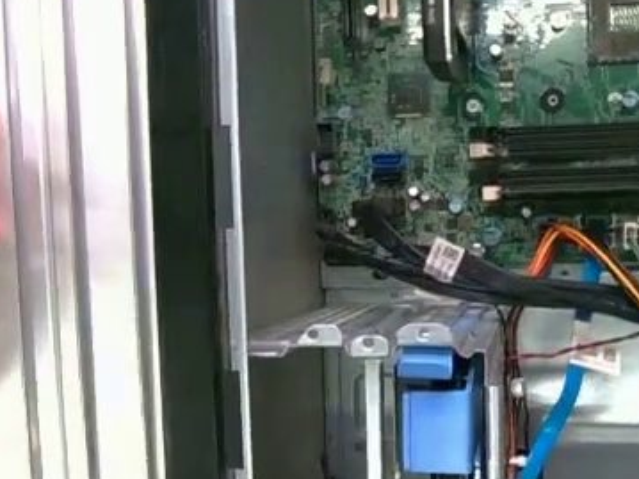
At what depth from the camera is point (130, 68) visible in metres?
0.430

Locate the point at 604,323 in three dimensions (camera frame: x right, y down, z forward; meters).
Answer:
(0.124, 0.036, 0.294)

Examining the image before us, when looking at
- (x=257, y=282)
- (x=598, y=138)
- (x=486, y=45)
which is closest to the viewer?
(x=257, y=282)

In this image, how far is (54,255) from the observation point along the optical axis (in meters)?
0.449

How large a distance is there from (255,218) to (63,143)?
21.8 centimetres

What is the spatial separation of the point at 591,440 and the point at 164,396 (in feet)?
0.770

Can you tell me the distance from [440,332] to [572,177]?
15.0 centimetres

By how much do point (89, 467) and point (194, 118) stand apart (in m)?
0.301

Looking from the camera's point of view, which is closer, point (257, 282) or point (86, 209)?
point (257, 282)

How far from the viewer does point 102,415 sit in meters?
0.441

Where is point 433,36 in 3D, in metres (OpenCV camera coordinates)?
(0.047, -0.083, 0.288)

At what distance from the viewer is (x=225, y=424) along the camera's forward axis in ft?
0.745

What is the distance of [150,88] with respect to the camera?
0.743 ft

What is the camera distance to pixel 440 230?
14.01 inches

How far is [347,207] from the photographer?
36.9 centimetres

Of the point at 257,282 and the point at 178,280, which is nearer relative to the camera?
the point at 178,280

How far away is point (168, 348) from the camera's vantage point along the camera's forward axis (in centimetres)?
22.7

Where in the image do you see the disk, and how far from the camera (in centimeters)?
(438,421), 21.8 centimeters
